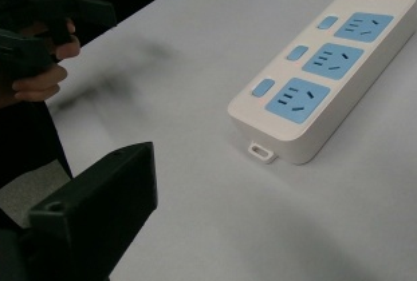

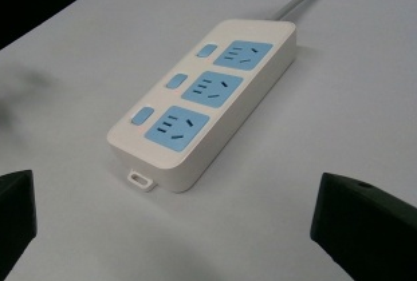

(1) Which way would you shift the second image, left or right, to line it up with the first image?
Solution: right
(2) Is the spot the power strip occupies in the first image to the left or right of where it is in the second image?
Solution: right
